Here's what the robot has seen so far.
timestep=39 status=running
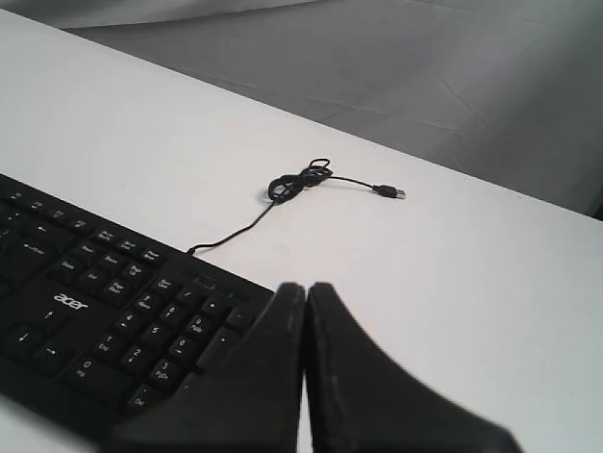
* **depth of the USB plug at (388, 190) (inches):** 22.0
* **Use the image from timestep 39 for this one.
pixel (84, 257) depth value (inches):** 12.9
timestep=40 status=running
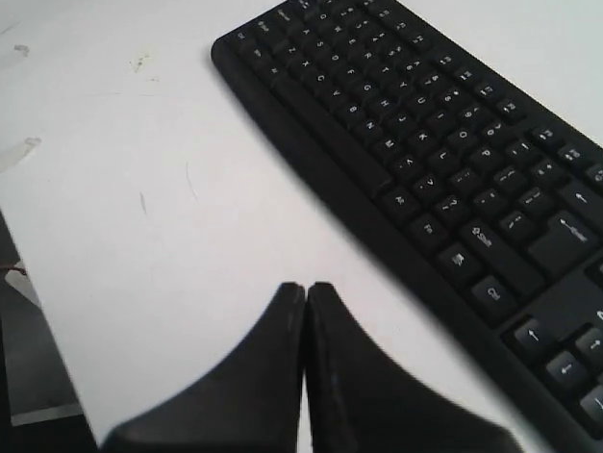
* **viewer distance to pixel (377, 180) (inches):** 11.2
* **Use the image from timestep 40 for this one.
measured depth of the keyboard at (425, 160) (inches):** 11.4
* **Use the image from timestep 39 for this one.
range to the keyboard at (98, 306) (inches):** 11.9
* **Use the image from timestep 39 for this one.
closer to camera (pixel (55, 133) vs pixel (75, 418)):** pixel (75, 418)
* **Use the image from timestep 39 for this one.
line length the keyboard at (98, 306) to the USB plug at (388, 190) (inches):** 14.1
